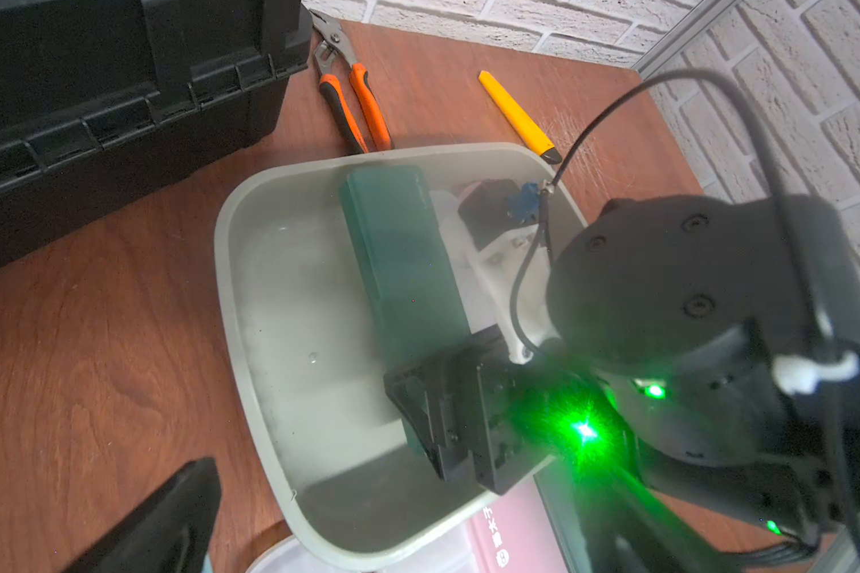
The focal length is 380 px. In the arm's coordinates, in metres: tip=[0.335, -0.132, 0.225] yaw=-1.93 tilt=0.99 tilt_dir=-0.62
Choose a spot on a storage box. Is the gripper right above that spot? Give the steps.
Storage box: pixel (227, 231)
Spot straight below the gripper: (288, 463)
Error right in the image ≈ -0.064 m
Error up in the image ≈ 0.128 m
Image right, in the arm's axes = (cos(yaw), sin(yaw)) = (cos(-1.93), sin(-1.93)) = (-0.352, -0.936)
Image up, in the arm's axes = (-sin(yaw), cos(yaw)) = (0.936, -0.352)
Move = error right * image right + error up * image up = -0.064 * (-0.352, -0.936) + 0.128 * (0.936, -0.352) = (0.142, 0.015) m
New position = tip + move = (0.335, -0.132) + (0.142, 0.015) = (0.477, -0.117) m
Distance to move = sqrt(0.142^2 + 0.015^2) = 0.143 m
Lined up (within 0.02 m)? 0.143 >= 0.02, so no
